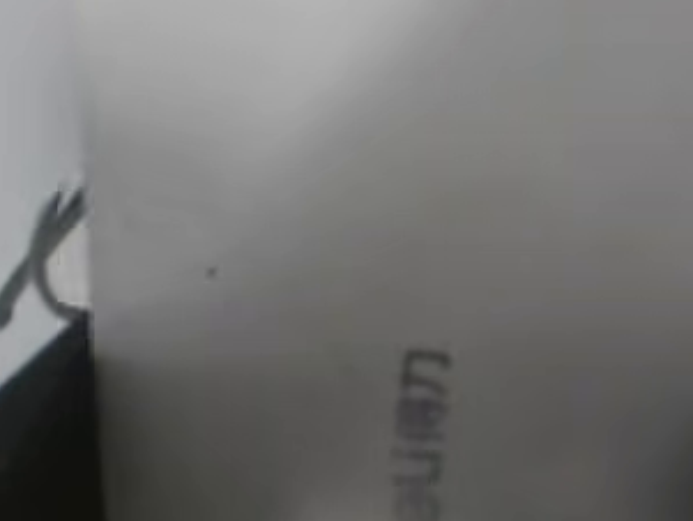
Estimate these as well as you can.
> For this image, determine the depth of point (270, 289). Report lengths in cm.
10.2 cm
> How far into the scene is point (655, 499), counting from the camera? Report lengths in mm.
105 mm
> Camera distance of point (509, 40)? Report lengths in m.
0.094 m
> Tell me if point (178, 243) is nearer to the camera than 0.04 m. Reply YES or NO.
NO
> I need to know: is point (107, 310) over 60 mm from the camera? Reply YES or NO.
YES
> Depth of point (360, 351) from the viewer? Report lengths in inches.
4.1 in
